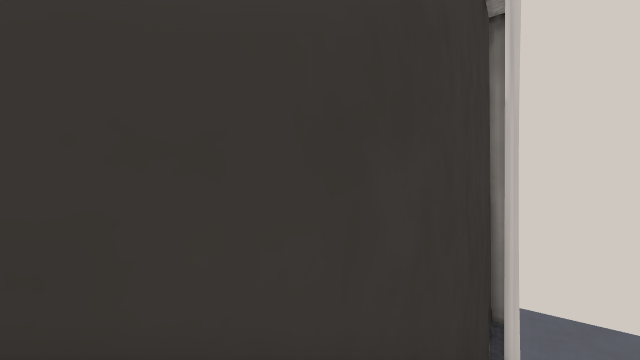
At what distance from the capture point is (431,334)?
0.432 m

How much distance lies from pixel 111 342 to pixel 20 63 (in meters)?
0.082

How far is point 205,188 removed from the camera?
10.5cm

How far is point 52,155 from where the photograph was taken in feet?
0.227

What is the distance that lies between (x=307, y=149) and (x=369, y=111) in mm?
100

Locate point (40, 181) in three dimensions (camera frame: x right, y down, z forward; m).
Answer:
(-0.074, 0.000, 0.068)

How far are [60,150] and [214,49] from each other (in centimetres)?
6.6

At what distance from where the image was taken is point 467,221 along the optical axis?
2.787ft

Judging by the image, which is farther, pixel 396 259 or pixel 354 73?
pixel 396 259

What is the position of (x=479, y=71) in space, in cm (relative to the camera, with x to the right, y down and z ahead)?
(77.2, -52.5, 124.0)

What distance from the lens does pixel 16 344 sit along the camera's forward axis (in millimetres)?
64

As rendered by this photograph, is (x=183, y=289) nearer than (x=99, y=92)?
No

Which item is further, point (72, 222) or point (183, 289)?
point (183, 289)

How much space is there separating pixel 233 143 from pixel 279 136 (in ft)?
0.098

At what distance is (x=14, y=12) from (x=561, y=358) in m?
3.191

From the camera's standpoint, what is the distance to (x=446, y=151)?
0.540 metres

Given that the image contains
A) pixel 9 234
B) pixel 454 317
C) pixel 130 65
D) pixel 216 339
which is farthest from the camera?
pixel 454 317

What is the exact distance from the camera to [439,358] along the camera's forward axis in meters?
0.486

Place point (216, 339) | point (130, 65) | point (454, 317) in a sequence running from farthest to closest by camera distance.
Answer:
point (454, 317) > point (216, 339) > point (130, 65)

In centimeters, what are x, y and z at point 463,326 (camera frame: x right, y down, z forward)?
(43.2, 44.1, 77.2)

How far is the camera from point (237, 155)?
0.117m

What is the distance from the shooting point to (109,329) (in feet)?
0.261
